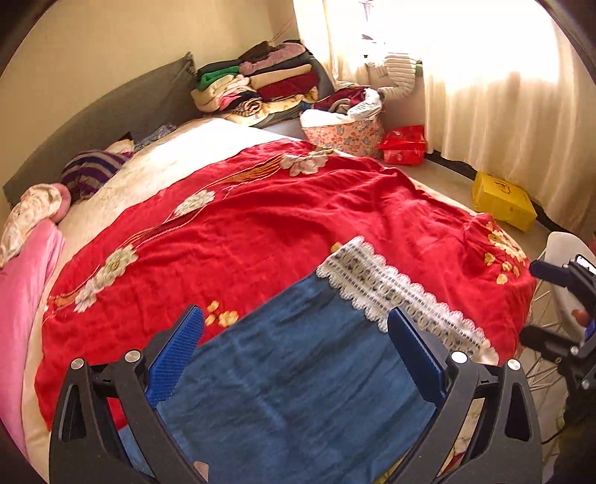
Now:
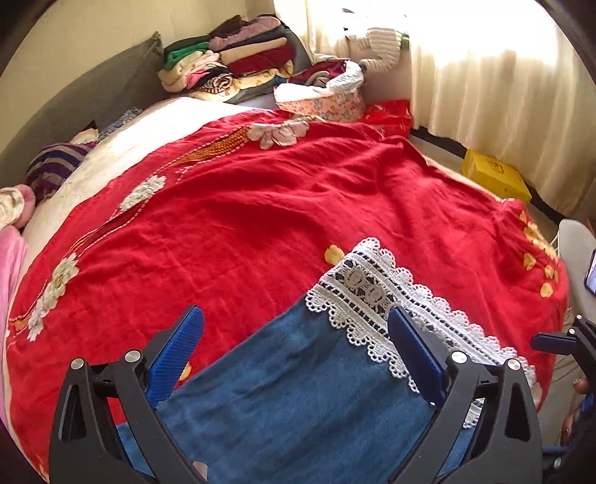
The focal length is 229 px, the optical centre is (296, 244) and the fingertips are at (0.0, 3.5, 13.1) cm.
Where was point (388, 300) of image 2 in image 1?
[367, 273]
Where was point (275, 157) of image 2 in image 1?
[301, 183]
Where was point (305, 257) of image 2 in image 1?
[319, 249]
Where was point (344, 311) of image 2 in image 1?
[339, 278]
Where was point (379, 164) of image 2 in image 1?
[377, 189]
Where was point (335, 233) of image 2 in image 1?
[339, 235]
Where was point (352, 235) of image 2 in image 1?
[350, 236]
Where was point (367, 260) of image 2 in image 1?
[354, 248]
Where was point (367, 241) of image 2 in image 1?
[356, 238]
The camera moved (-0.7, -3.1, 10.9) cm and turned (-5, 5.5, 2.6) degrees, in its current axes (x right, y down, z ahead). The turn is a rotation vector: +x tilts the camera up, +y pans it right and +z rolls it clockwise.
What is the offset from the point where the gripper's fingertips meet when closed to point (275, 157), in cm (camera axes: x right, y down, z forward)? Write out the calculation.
Same point in image 1: (301, 183)
Lens distortion: small
Corrected for the turn = (301, 183) rotated by (5, -5.5, -2.6) degrees = (275, 161)
Shift in y = 161 - 157 = 4 px, too small to triangulate
Estimated depth ≈ 26.8 cm
Right of the camera ≈ -2.5 cm
Down from the camera ≈ -10.8 cm
Offset = (right, down, depth) - fingertips = (-2.5, -10.8, 26.8) - (0.0, 3.5, 13.1) = (-2.5, -14.3, 13.7) cm
Between the fingers? no
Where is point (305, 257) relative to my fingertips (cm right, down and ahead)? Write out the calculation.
Same point in image 1: (319, 249)
Lens distortion: small
Corrected for the turn = (319, 249) rotated by (5, -5.5, -2.6) degrees = (297, 228)
Shift in y = 228 - 257 = -29 px
Pixels from centre = 228 - 244 = -16 px
Depth = (focal length · move down - pixels from centre · move ahead) / shift = (229 · (-3.1) - (-16) · 10.9) / (-29) = (-709.9 - (-174.4)) / (-29) = -535.5 / (-29) = 18.5 cm
Right of the camera = (x - centre x) · depth / focal length = (305 - 296) · 18.5 / 229 = 0.7 cm
Down from the camera = (y - centre y) · depth / focal length = (257 - 244) · 18.5 / 229 = 1.1 cm
Offset = (right, down, depth) - fingertips = (0.7, 1.1, 18.5) - (0.0, 3.5, 13.1) = (0.7, -2.4, 5.4) cm
Between the fingers? no
